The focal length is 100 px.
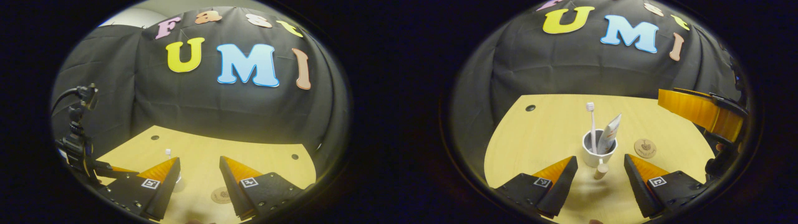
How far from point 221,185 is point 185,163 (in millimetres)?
186

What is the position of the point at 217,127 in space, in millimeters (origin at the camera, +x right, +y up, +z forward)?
(110, -97, 645)

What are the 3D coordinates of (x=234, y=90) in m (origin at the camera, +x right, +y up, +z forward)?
(0.194, 0.159, 0.535)

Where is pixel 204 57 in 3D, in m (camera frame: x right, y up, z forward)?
(0.028, 0.423, 0.551)

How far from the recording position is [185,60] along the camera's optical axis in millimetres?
593

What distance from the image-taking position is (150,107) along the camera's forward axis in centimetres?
77.3

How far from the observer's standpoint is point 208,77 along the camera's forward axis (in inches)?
22.99

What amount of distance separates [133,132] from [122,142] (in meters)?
0.167

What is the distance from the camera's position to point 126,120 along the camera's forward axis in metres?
0.712

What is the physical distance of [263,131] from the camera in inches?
20.13

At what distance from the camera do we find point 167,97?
70.9 cm

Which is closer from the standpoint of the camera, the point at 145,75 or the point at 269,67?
the point at 269,67

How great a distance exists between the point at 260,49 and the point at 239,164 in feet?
2.095

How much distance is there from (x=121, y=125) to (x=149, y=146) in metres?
0.465

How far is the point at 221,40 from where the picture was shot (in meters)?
0.459

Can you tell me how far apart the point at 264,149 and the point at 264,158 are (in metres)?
0.080

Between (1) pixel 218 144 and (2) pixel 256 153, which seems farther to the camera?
(1) pixel 218 144

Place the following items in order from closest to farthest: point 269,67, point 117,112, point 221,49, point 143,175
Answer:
point 143,175, point 269,67, point 221,49, point 117,112

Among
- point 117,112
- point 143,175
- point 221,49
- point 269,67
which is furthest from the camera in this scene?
point 117,112

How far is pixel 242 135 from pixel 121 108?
0.966 m

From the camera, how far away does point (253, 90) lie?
0.482 metres

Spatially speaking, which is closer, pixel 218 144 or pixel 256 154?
pixel 256 154

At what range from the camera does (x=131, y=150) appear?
405 mm
